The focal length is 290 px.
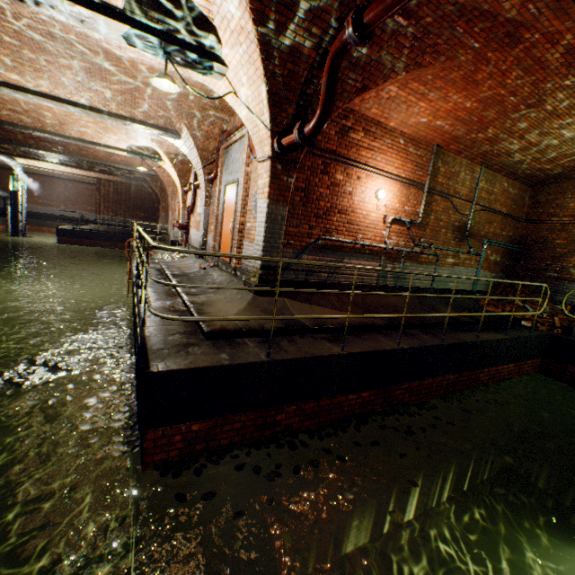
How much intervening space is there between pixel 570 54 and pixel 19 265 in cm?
3192

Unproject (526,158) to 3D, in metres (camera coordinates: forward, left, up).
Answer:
(8.05, -6.68, 3.61)

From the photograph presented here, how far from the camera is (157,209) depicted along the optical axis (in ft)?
87.9

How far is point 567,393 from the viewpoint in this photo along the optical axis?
7.59 meters

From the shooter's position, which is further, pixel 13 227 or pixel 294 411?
pixel 13 227

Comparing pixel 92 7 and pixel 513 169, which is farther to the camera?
pixel 513 169

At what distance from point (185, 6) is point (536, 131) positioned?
7651mm

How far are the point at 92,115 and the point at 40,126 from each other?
4.83m

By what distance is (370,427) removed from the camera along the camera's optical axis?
5.14 metres

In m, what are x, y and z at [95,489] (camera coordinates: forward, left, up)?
(6.66, 4.44, -4.67)

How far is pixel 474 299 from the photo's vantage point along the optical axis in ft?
31.3

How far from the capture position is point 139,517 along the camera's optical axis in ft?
11.2

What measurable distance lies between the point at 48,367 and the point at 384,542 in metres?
14.1

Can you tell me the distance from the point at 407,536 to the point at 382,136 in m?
8.95

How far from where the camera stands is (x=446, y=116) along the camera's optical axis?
6289 millimetres

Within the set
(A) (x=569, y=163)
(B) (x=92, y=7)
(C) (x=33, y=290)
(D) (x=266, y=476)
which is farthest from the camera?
(C) (x=33, y=290)

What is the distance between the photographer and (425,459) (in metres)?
6.29

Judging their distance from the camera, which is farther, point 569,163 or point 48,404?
point 48,404

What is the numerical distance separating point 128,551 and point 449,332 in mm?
7561

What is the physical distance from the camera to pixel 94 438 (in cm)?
361

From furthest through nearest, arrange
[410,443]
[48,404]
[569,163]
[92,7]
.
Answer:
[48,404] → [569,163] → [410,443] → [92,7]

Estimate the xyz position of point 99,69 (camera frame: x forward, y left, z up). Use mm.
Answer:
(6566, 4299, 4976)

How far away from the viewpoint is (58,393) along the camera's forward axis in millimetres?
10469
